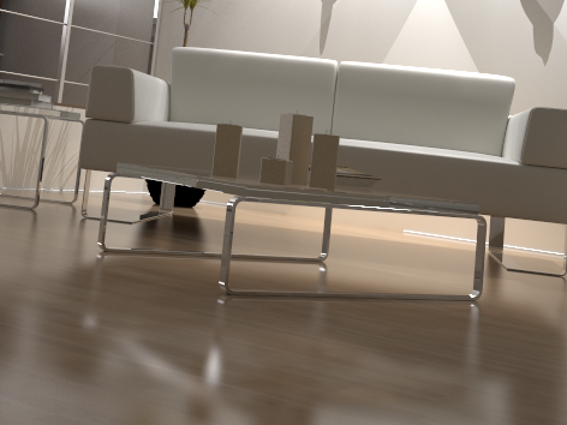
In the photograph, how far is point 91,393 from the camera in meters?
1.42

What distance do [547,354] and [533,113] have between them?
1718 millimetres

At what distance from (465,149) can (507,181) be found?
24.6 inches

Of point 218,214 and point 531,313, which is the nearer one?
point 531,313

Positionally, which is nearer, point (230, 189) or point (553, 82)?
point (230, 189)

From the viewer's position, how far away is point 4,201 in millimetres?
4410

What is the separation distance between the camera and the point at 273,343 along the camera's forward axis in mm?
1927

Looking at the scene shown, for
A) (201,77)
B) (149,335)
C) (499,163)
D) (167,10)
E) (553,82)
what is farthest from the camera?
(167,10)

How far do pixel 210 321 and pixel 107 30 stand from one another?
451cm

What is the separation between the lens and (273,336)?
6.55 feet

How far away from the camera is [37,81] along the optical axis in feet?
21.6

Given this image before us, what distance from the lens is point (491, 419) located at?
1.56 m

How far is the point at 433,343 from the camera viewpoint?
213 cm

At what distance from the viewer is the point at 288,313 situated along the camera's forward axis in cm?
229

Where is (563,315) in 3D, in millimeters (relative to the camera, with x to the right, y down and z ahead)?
(702, 246, 2811)

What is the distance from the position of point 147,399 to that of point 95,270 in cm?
121

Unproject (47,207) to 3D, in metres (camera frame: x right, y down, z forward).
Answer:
(-0.97, -0.02, 4.36)

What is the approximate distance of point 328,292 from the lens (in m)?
2.63

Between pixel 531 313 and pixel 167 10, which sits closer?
pixel 531 313

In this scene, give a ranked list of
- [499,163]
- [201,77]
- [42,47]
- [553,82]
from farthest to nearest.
[42,47]
[553,82]
[201,77]
[499,163]

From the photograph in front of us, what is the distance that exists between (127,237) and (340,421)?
215cm

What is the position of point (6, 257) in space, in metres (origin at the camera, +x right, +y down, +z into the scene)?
(-0.69, 0.11, 2.65)

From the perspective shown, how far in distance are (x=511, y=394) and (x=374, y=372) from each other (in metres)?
0.21
